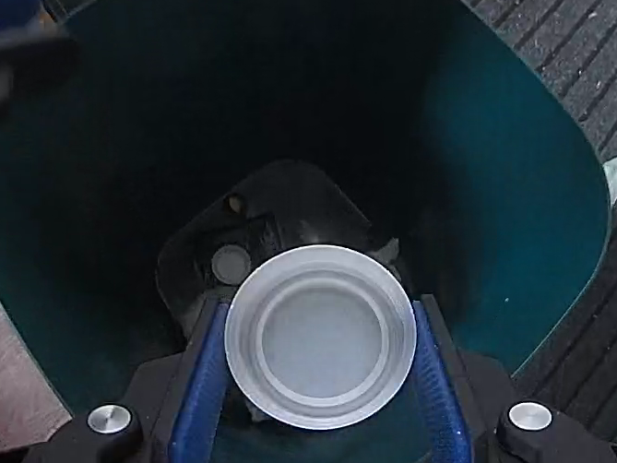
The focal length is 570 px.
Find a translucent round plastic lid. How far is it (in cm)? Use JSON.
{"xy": [321, 338], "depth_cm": 12.0}
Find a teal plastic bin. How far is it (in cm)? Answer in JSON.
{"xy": [492, 105], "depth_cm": 25.2}
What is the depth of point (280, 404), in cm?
11.3
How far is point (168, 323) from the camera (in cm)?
43.9
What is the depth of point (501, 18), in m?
0.560
